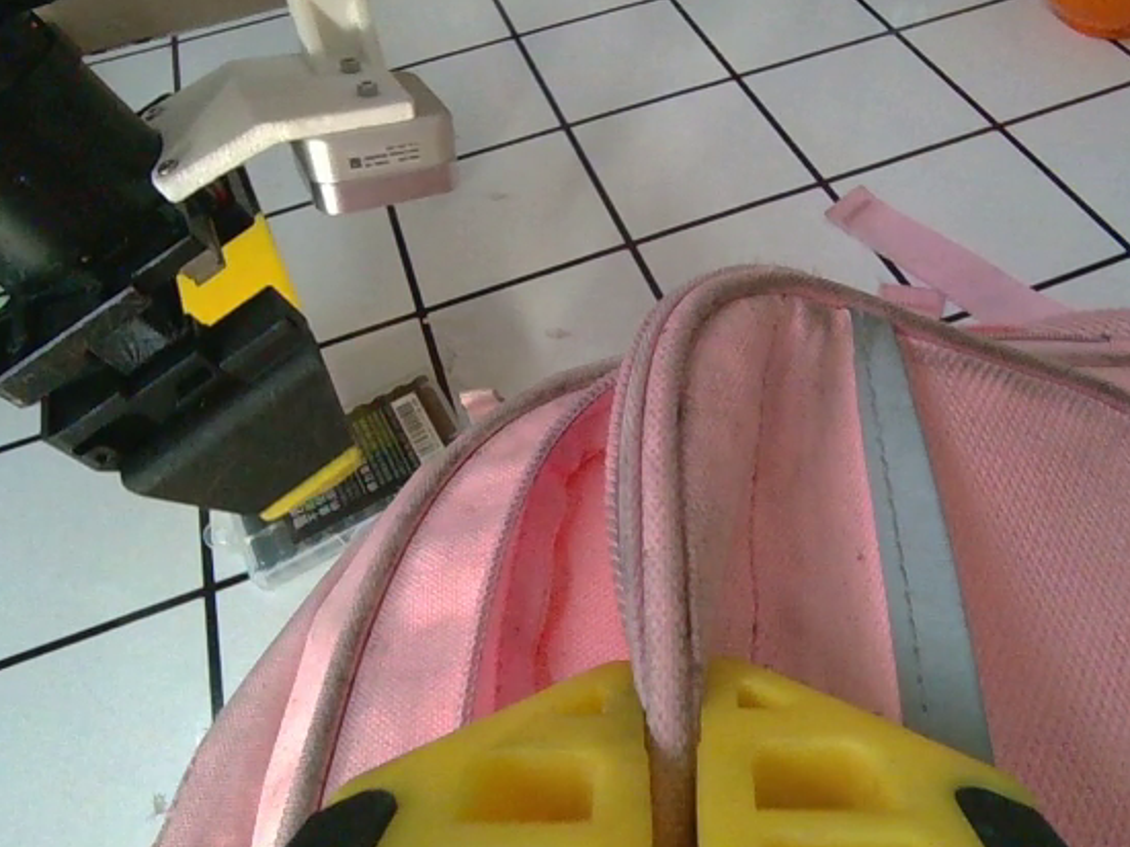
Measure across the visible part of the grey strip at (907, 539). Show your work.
True span: about 1.2 cm
Edge pixels: (881, 545), (946, 532)
Span in pixels = sqrt((946 - 881)^2 + (545 - 532)^2) = 66 px
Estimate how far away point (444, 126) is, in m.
0.23
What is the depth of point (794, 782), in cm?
7.1
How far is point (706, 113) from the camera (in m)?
0.43
